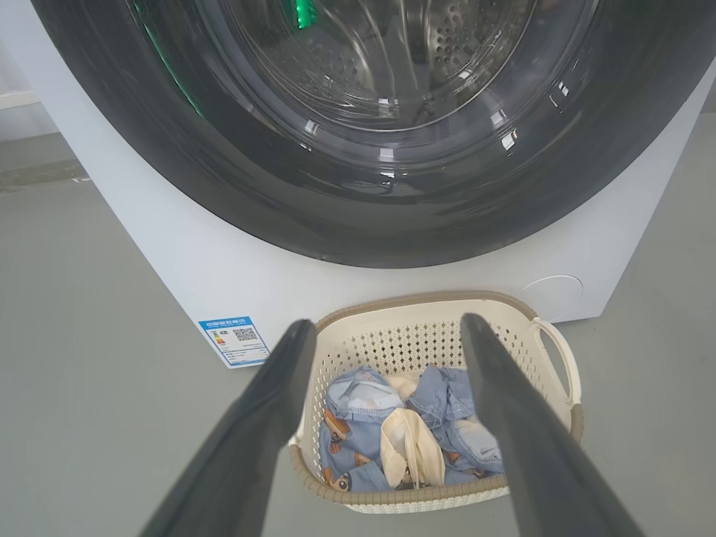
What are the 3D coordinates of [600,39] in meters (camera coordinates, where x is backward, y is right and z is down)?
(-0.257, 0.184, -0.176)

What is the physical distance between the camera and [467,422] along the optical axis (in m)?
0.423

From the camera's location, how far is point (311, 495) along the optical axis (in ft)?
1.494

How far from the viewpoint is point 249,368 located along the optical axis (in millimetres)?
596

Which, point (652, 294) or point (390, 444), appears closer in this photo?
point (390, 444)

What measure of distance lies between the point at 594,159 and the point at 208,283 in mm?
424

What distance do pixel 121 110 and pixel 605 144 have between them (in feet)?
1.266

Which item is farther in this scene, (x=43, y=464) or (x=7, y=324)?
(x=7, y=324)

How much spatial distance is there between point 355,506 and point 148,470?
32.4 cm

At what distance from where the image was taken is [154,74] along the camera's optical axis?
27.7cm

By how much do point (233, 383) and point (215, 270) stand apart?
223 millimetres

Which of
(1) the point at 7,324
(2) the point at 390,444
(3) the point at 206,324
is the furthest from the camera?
(1) the point at 7,324

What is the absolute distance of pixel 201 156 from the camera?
0.315 m

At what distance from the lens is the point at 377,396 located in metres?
0.454

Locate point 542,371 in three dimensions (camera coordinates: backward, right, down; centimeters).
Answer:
(-39.7, 20.6, 11.5)

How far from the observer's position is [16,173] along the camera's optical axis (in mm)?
1005

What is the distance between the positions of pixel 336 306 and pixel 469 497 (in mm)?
258

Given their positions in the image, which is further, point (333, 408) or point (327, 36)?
point (333, 408)

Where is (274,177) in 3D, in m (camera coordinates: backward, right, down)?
(-0.334, -0.073, -0.079)

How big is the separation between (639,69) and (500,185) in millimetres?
138

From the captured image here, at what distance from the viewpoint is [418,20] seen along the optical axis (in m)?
0.309

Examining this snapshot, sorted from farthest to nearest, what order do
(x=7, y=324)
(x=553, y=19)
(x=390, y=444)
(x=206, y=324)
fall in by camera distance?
(x=7, y=324) → (x=206, y=324) → (x=390, y=444) → (x=553, y=19)

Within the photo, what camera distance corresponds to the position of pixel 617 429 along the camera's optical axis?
1.439ft
